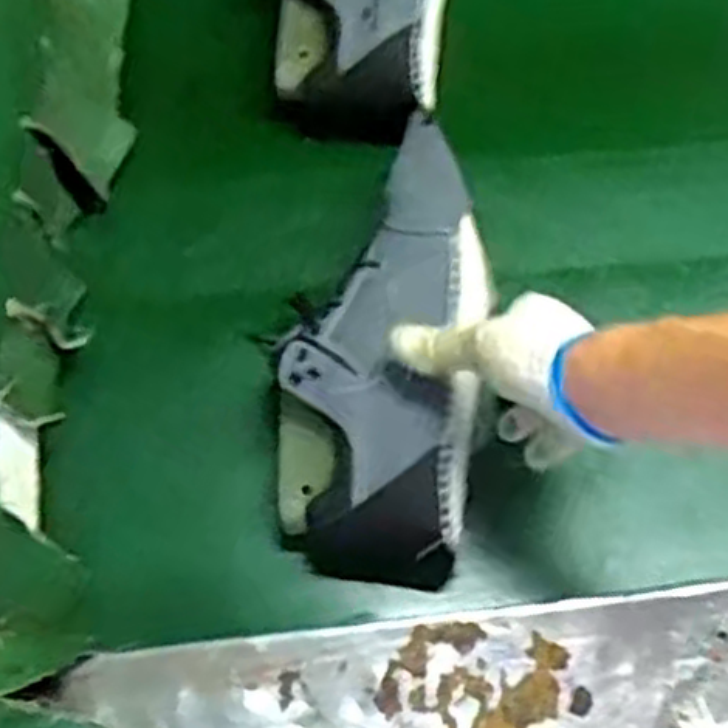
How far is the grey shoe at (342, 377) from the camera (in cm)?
73.9
